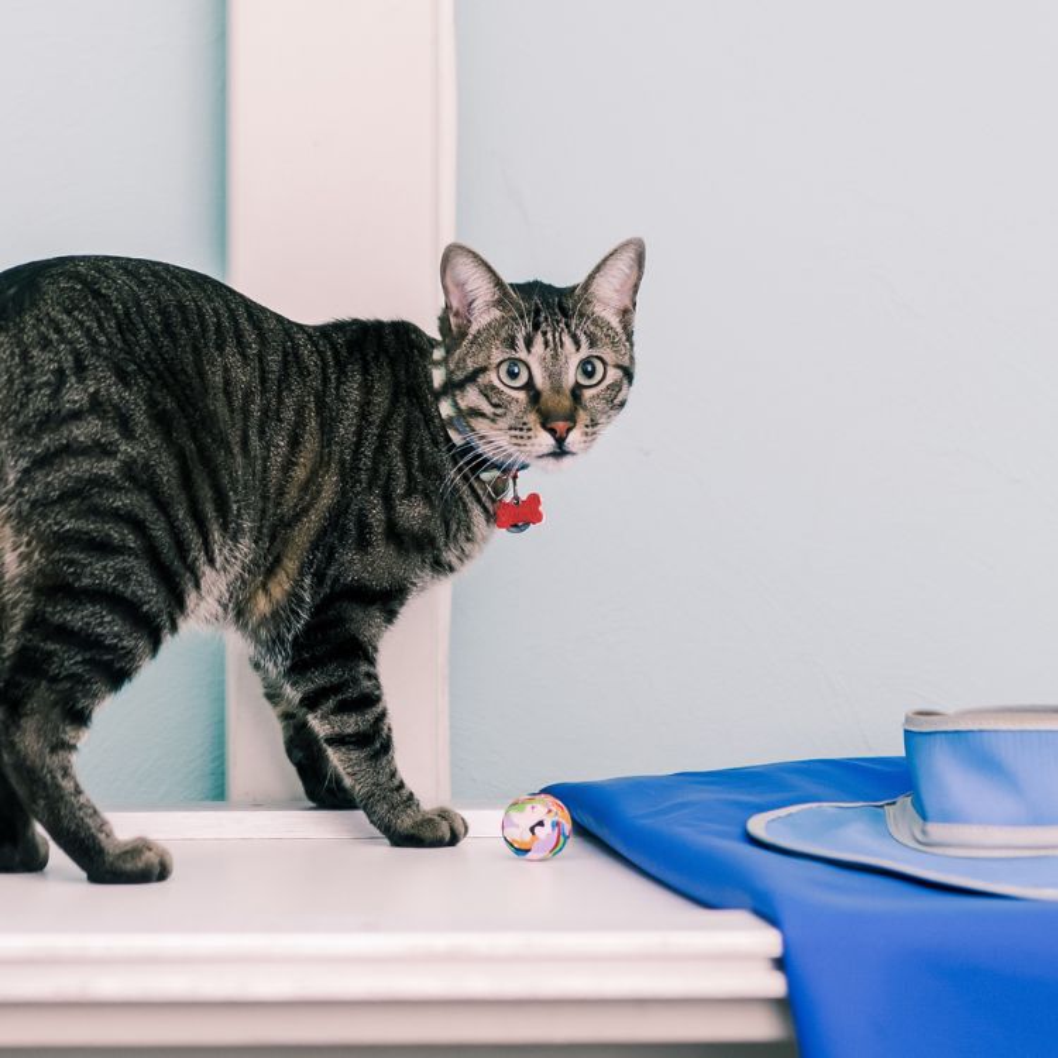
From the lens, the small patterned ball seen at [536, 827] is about 107 centimetres away.
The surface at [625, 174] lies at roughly 138 centimetres from the camera.
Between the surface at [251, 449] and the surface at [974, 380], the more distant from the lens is the surface at [974, 380].
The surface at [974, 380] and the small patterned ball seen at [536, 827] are 54 centimetres apart.
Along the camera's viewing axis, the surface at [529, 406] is 116 centimetres out.
